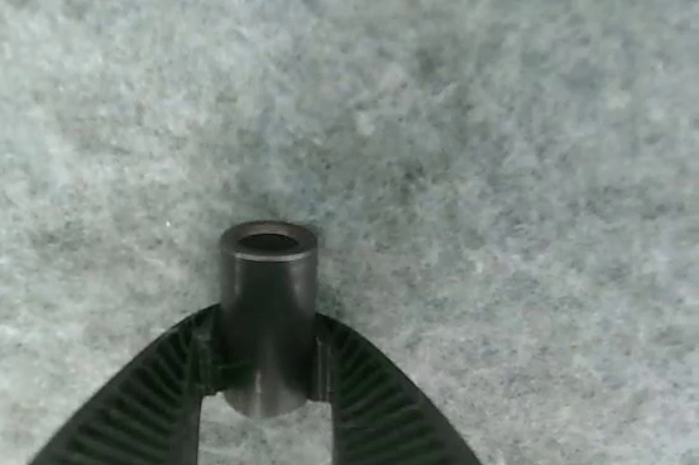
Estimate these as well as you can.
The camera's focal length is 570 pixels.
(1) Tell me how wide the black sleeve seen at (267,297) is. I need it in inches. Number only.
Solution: 0.7
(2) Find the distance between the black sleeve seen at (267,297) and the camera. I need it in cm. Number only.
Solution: 10.2
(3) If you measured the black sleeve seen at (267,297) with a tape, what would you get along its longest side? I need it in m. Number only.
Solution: 0.038
